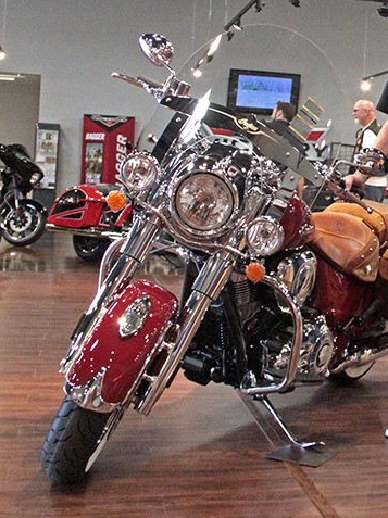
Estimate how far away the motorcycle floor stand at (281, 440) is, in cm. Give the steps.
Endpoints: (239, 393), (326, 461)
True size ≈ 31.2 cm
Size in pixels = sqrt((326 - 239)^2 + (461 - 393)^2) = 110 px
Focal length ≈ 820 px
Depth = focal length * true size / size in pixels = 820 * 31.2 / 110 = 232.6 cm
